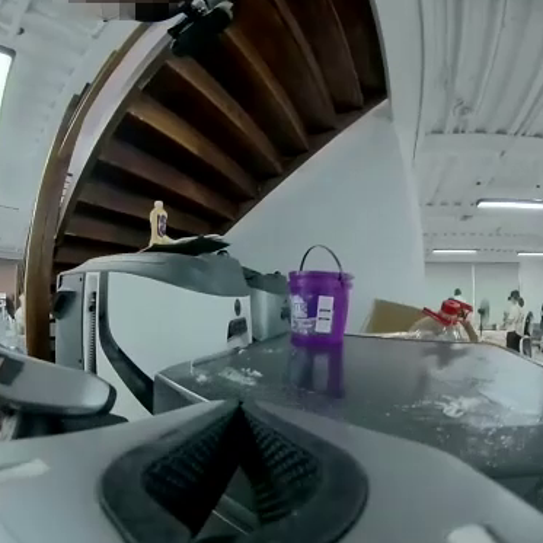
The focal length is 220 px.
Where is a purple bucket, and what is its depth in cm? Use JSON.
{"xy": [318, 293], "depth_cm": 48.2}
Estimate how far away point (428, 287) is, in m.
4.633
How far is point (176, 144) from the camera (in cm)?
103.6
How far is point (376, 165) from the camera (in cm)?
132.2
